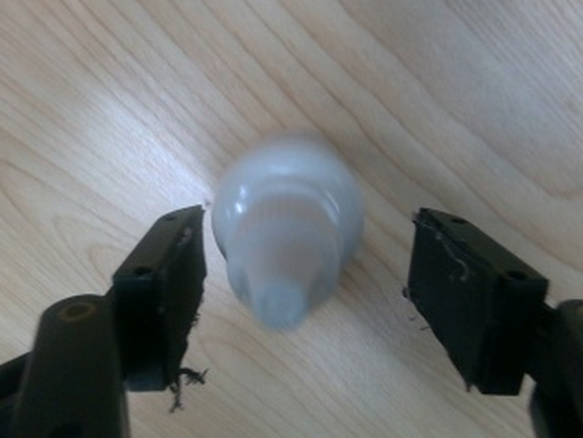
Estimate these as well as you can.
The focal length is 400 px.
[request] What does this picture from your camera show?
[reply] A whitish, bottle-like object with a narrow tip sits on a light wood-grain surface between two black gripper fingers.
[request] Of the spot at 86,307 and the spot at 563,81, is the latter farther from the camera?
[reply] Yes
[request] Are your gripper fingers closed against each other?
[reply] No, they are spread apart.
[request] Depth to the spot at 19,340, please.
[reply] About 145 mm.
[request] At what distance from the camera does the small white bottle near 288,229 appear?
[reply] It's roughly 73 mm from the lens.
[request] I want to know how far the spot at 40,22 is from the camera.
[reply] Maybe 113 mm.
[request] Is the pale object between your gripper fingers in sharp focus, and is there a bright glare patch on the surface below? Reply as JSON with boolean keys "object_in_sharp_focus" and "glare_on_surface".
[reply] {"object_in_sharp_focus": false, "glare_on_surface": true}
